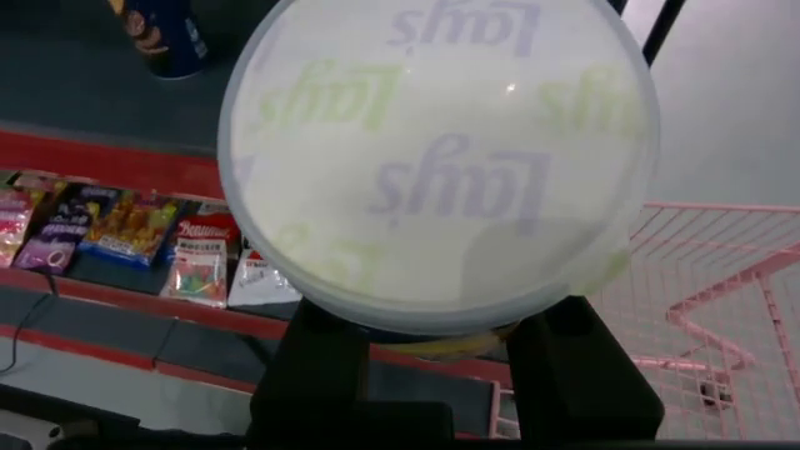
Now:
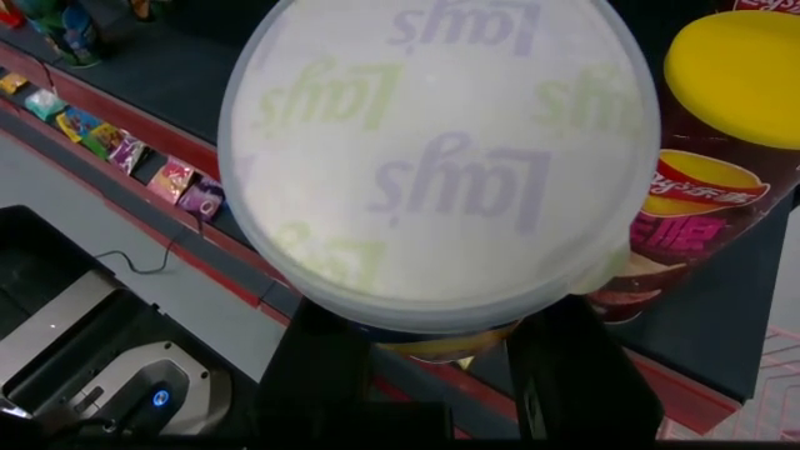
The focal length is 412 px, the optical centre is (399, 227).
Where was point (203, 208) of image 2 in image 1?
[50, 260]
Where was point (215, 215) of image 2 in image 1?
[70, 265]
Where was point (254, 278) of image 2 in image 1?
[141, 337]
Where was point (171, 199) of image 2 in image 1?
[4, 262]
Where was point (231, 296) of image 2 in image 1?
[117, 368]
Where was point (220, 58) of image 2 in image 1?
[27, 47]
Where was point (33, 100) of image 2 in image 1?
out of view
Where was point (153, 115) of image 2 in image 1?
out of view
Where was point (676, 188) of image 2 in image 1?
out of view
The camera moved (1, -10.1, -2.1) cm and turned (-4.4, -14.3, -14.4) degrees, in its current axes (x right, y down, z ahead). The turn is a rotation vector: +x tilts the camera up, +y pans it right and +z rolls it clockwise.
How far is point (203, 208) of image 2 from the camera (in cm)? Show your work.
Same point in image 1: (50, 260)
Lens distortion: small
Without the rotation = (50, 260) rotated by (4.4, 14.3, 14.4) degrees = (202, 163)
Disparity in y = 163 - 208 = -45 px
Pixels from centre = 163 - 227 = -64 px
Depth = (focal length * move down - pixels from centre * move ahead) / disparity = (412 * (-10.1) - (-64) * (-2.1)) / (-45) = (-4161.2 - 134.4) / (-45) = -4295.6 / (-45) = 95.5 cm
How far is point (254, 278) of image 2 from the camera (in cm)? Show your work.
Same point in image 1: (141, 337)
Lens distortion: small
Without the rotation = (141, 337) rotated by (4.4, 14.3, 14.4) degrees = (256, 246)
Disparity in y = 246 - 278 = -32 px
Pixels from centre = 246 - 227 = 19 px
Depth = (focal length * move down - pixels from centre * move ahead) / disparity = (412 * (-10.1) - 19 * (-2.1)) / (-32) = (-4161.2 - (-39.9)) / (-32) = -4121.3 / (-32) = 128.8 cm
